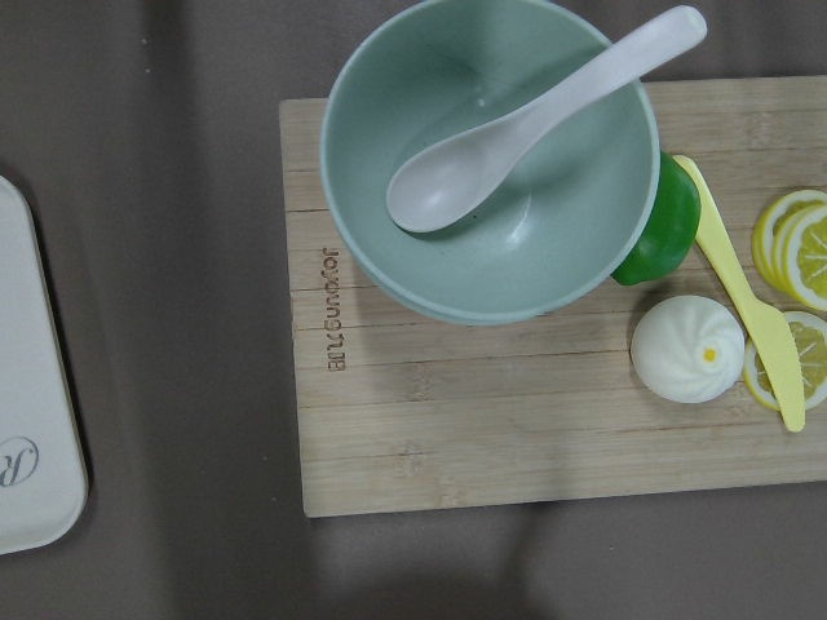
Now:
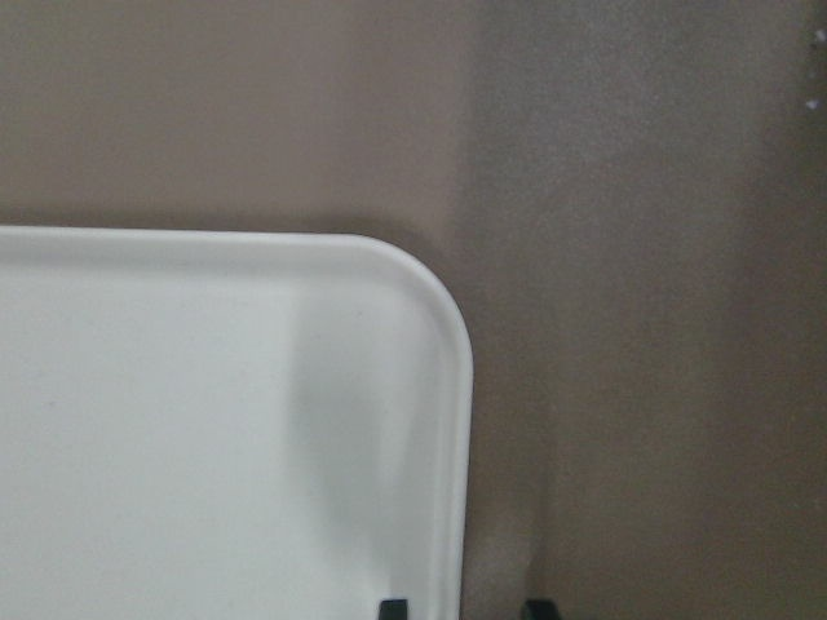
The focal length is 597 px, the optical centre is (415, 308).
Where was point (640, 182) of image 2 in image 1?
[88, 116]
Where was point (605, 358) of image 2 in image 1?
[94, 195]
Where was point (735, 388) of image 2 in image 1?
[148, 193]
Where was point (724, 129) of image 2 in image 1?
[116, 87]
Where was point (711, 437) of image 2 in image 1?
[144, 216]
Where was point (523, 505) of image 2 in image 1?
[77, 268]
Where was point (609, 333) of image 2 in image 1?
[92, 184]
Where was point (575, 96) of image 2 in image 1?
[51, 83]
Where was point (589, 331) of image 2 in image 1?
[84, 185]
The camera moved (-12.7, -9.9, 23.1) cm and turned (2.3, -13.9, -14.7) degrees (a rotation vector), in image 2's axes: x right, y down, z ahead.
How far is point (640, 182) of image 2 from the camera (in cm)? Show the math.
In image 1: (88, 116)
Lens distortion: small
With the camera's turn undone = (88, 116) rotated by (-2.3, 13.9, 14.7) degrees = (307, 105)
Shift in x = 307 - 640 = -333 px
Pixels from centre = 307 - 415 = -108 px
Depth = (focal length × move right - pixels from centre × move ahead) / shift = (597 × (-12.7) - (-108) × 23.1) / (-333) = (-7581.9 - (-2494.8)) / (-333) = -5087.1 / (-333) = 15.3 cm
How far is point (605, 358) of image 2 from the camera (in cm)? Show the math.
In image 1: (94, 195)
Lens distortion: small
With the camera's turn undone = (94, 195) rotated by (-2.3, 13.9, 14.7) degrees = (294, 175)
Shift in x = 294 - 605 = -311 px
Pixels from centre = 294 - 415 = -121 px
Depth = (focal length × move right - pixels from centre × move ahead) / shift = (597 × (-12.7) - (-121) × 23.1) / (-311) = (-7581.9 - (-2795.1)) / (-311) = -4786.8 / (-311) = 15.4 cm
